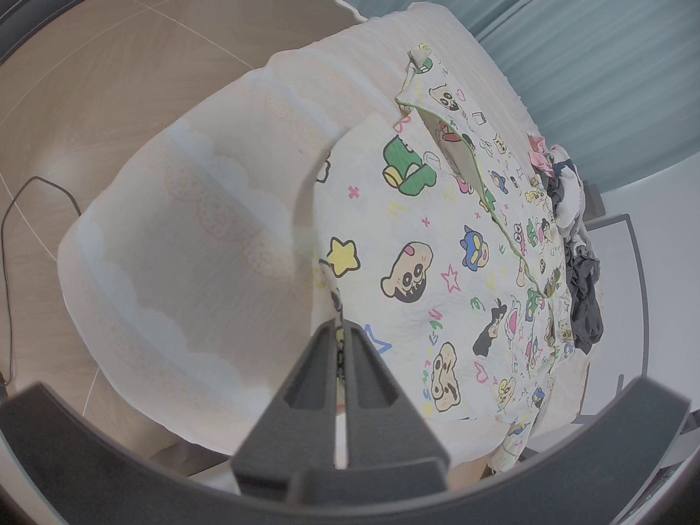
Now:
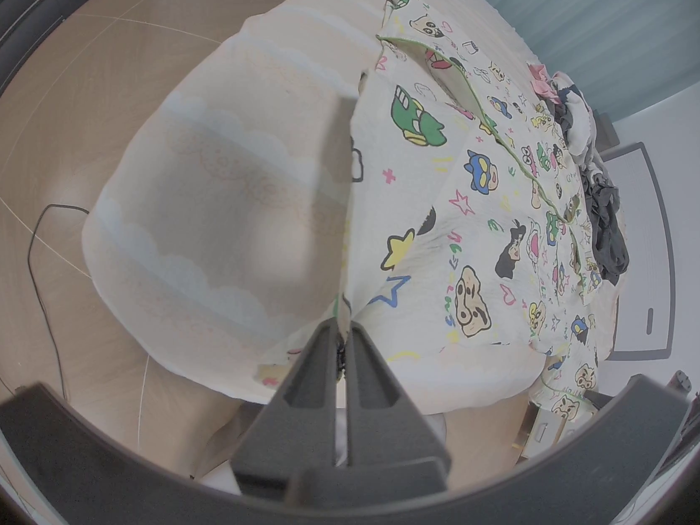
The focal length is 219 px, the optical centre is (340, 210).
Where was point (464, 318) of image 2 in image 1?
[437, 393]
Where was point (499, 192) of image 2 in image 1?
[486, 270]
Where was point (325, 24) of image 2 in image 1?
[348, 78]
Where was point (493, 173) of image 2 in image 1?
[484, 250]
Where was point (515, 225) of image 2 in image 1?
[497, 304]
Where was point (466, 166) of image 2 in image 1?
[461, 242]
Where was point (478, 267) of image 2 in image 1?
[457, 344]
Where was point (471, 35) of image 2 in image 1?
[481, 105]
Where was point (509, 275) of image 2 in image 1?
[484, 353]
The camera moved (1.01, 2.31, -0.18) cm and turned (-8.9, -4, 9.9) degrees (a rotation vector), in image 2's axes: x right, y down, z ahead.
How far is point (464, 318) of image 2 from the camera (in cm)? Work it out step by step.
Same point in image 1: (437, 393)
Lens distortion: too large to triangulate
Estimated depth ~ 13.0 cm
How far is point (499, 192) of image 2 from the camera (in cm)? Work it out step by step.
Same point in image 1: (486, 270)
Lens distortion: too large to triangulate
Estimated depth ~ 18.9 cm
